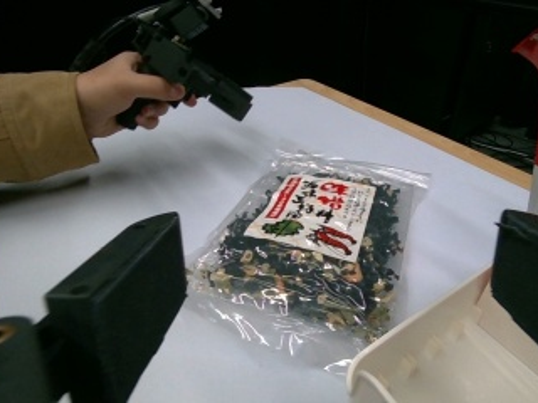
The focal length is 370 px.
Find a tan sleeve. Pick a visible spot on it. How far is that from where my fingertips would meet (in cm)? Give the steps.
Where the fingertips would meet: at (336, 223), depth: about 11.2 cm
Tan sleeve: at (19, 138), depth: about 34.8 cm
Forward = object depth - fingertip depth = 34.8 - 11.2 = 23.6 cm
Right of the fingertips: about -28.5 cm
Down from the fingertips: about -6.7 cm
Distance = sqrt(forward^2 + right^2 + down^2) = sqrt(23.6^2 + (-28.5)^2 + (-6.7)^2) = 37.6 cm
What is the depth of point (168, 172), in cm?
44.8
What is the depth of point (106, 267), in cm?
6.6
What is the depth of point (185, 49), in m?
0.359
